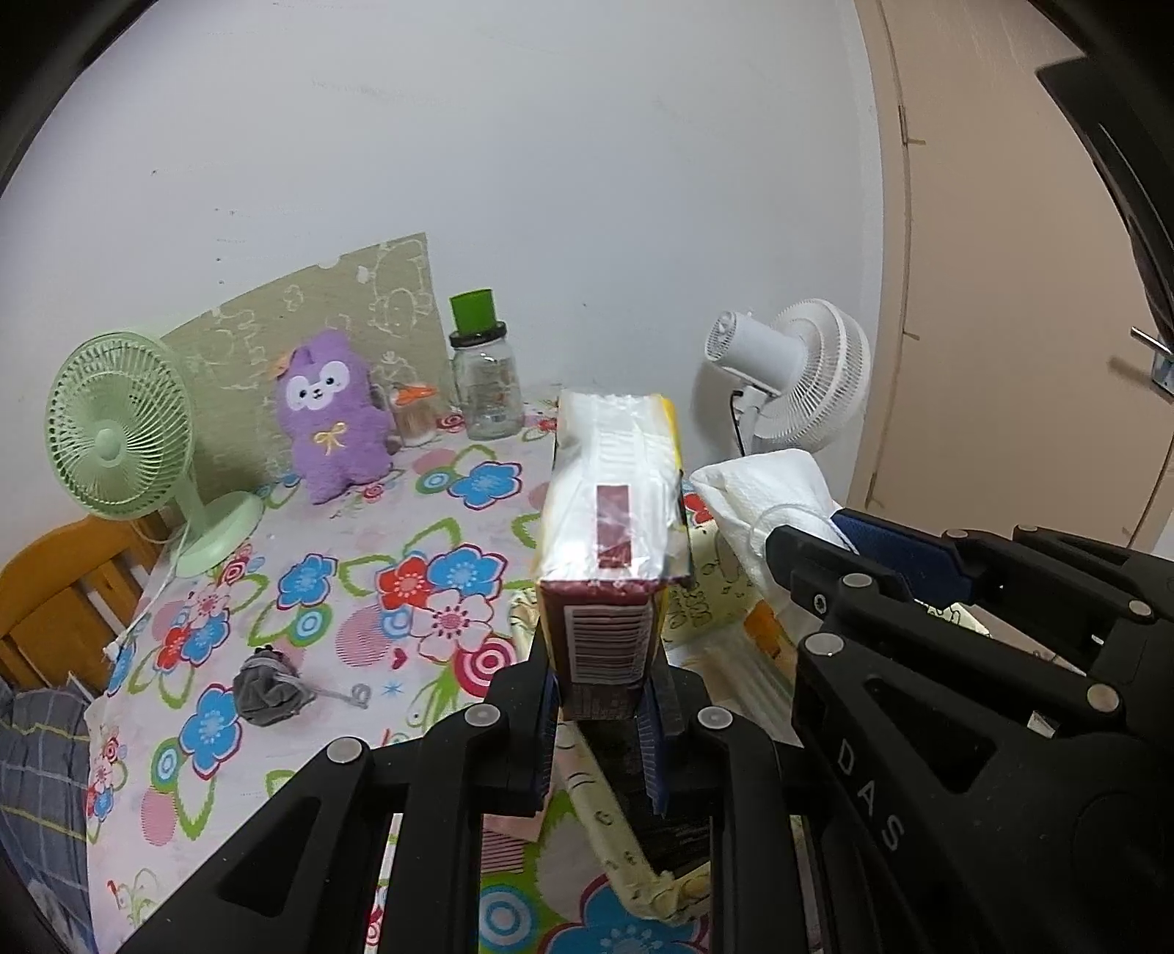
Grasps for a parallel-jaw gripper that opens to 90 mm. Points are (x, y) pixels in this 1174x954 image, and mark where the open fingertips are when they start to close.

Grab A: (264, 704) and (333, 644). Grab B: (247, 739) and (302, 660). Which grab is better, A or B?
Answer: B

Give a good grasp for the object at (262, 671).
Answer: [[241, 734], [302, 661]]

